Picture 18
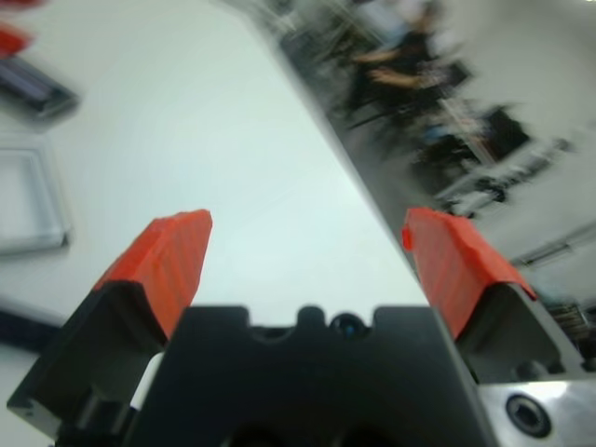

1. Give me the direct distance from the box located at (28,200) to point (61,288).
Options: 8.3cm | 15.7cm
8.3cm
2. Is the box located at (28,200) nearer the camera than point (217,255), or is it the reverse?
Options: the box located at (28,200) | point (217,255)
the box located at (28,200)
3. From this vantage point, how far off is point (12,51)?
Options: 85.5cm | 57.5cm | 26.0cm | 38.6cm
26.0cm
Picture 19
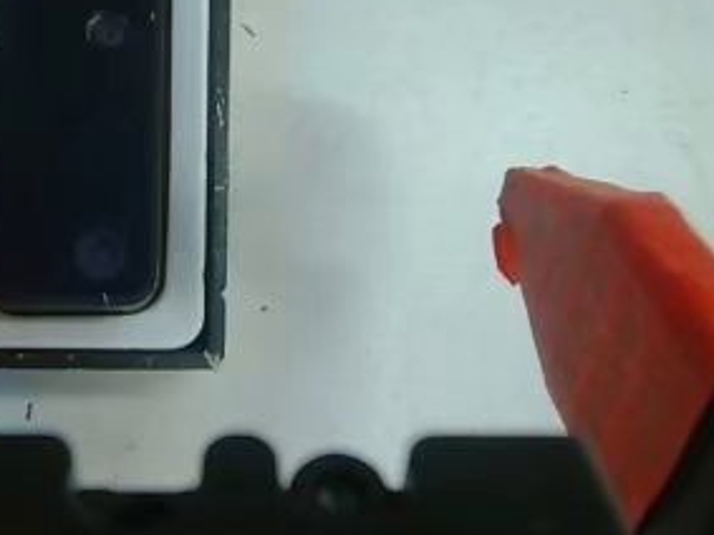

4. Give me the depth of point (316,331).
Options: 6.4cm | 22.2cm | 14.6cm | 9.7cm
14.6cm
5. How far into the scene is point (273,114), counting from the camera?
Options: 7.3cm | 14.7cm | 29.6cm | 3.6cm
14.7cm
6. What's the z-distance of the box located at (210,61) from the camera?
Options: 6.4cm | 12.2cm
12.2cm
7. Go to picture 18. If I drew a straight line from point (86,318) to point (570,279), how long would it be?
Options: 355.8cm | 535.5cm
355.8cm
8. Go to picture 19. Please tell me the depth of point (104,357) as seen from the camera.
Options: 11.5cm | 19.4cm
11.5cm
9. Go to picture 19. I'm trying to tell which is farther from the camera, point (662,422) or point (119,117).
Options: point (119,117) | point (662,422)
point (119,117)
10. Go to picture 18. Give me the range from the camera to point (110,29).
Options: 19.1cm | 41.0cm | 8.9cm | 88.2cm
41.0cm
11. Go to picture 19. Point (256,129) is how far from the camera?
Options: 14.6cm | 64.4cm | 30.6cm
14.6cm
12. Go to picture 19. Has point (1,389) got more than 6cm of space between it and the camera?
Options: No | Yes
Yes
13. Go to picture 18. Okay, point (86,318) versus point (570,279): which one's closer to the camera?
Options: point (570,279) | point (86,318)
point (86,318)
